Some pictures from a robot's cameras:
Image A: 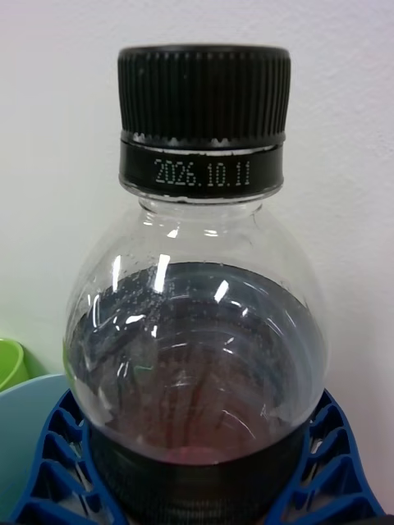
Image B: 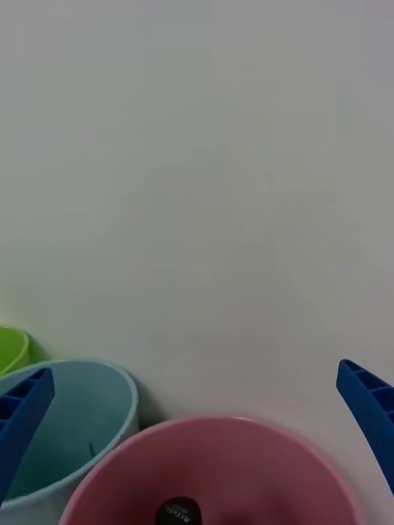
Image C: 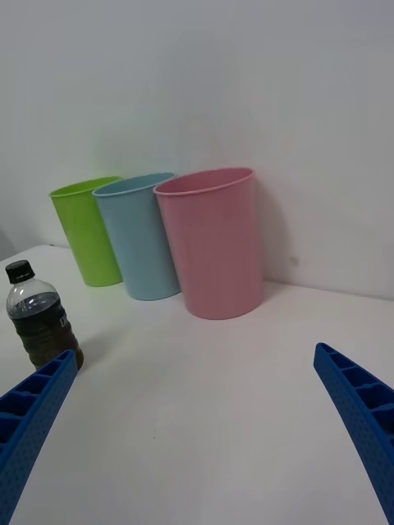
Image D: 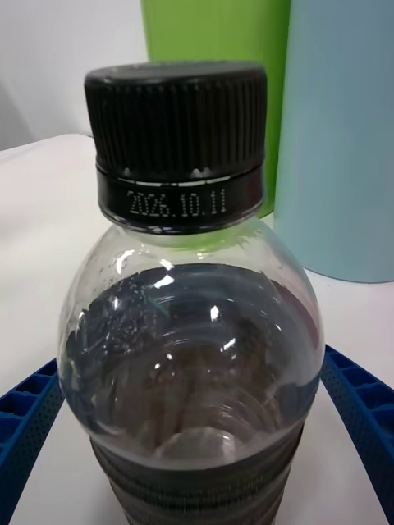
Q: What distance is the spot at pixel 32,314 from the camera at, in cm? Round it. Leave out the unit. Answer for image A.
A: 35
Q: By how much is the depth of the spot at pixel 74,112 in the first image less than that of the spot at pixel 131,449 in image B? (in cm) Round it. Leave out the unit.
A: 4
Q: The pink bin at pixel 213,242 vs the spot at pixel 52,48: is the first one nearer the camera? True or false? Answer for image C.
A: True.
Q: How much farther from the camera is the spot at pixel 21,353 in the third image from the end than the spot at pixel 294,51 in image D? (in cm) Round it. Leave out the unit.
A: 19
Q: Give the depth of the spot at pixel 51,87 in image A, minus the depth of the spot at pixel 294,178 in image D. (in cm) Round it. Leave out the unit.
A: -5
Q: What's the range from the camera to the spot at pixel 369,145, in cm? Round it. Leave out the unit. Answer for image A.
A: 16
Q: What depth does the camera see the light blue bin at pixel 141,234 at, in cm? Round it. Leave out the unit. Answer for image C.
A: 58
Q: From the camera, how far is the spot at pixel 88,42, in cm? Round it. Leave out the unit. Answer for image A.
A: 19
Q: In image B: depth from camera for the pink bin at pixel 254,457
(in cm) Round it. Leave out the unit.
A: 27
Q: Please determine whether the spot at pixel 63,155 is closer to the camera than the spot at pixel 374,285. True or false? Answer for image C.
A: False.
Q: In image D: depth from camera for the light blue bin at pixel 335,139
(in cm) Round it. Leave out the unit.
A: 23
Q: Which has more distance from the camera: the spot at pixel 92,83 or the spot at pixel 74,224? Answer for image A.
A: spot at pixel 74,224
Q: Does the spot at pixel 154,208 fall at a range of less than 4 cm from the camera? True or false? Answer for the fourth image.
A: False.
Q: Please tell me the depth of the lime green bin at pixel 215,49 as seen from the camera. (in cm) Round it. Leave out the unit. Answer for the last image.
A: 27
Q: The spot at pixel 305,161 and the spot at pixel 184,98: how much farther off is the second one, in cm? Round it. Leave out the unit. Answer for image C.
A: 7
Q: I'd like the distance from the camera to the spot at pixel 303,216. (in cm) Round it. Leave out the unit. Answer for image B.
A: 22
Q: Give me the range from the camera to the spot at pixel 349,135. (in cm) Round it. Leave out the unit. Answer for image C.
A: 45
